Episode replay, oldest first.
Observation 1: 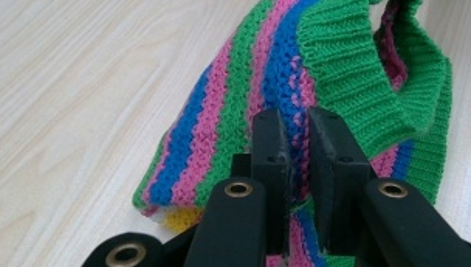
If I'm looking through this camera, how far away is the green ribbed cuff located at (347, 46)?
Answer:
100 mm
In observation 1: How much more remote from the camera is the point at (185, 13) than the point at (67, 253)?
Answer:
74 mm
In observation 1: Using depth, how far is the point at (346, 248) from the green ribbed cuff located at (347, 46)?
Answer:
59 mm
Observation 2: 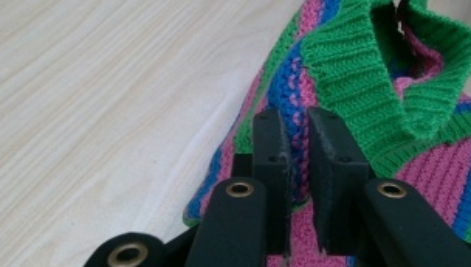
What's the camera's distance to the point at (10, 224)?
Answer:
192 mm
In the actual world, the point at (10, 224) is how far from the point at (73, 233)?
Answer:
36 mm
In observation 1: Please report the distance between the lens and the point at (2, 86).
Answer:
240 mm
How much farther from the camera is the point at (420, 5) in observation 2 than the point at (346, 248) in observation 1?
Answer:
63 mm
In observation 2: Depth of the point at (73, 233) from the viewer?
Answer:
187 mm
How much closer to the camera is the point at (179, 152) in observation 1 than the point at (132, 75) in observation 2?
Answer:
101 mm
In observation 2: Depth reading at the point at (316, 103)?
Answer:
110 mm
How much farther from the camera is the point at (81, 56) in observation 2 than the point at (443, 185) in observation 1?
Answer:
81 mm
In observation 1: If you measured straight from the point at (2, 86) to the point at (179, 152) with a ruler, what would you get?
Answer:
176 mm
